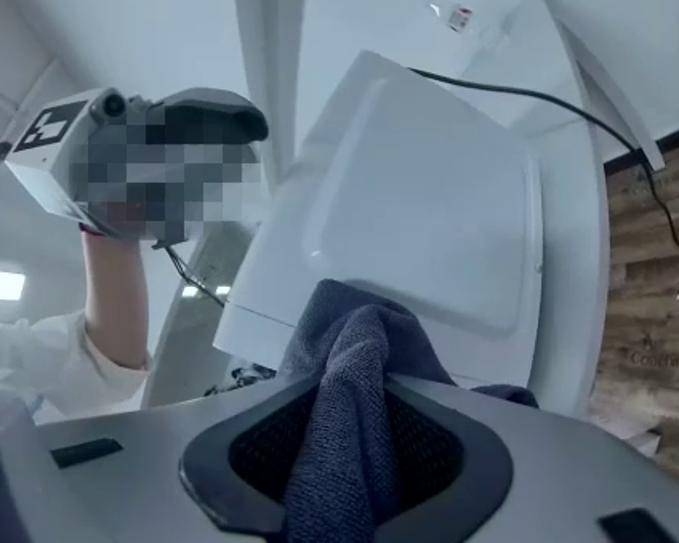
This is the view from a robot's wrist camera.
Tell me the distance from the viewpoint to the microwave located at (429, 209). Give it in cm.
Approximately 18.1 centimetres.

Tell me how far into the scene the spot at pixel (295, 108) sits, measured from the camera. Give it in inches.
It's roughly 42.4 inches from the lens.

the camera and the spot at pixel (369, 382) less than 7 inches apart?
Yes.

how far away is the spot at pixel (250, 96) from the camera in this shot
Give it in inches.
Estimated at 34.7 inches.

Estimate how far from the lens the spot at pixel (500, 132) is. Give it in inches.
The depth is 8.4 inches.

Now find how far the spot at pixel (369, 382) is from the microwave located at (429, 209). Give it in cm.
I get 14.2 centimetres.

